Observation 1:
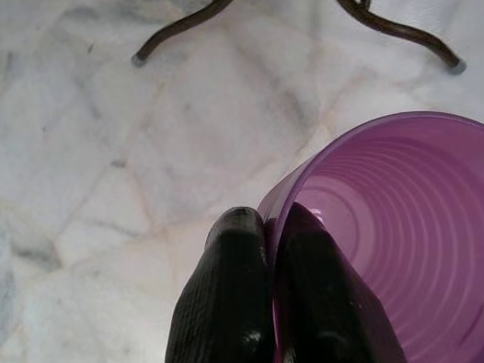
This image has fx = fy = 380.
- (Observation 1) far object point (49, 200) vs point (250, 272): point (49, 200)
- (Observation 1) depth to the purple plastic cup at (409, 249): 0.134 m
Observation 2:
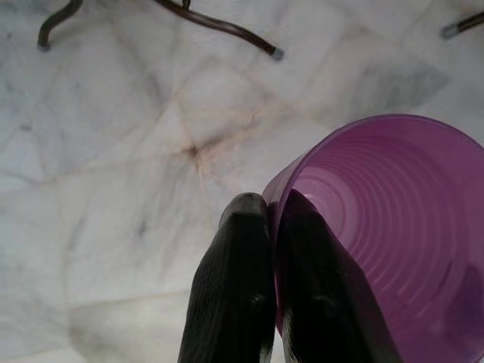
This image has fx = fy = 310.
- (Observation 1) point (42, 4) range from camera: 0.891 m
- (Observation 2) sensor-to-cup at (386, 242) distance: 0.136 m
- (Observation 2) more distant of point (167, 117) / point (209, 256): point (167, 117)
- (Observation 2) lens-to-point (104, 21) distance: 0.857 m
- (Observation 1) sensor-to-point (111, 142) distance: 0.798 m
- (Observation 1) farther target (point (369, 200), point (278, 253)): point (369, 200)
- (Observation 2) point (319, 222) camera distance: 0.070 m
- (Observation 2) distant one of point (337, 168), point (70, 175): point (70, 175)
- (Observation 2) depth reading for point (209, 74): 0.781 m
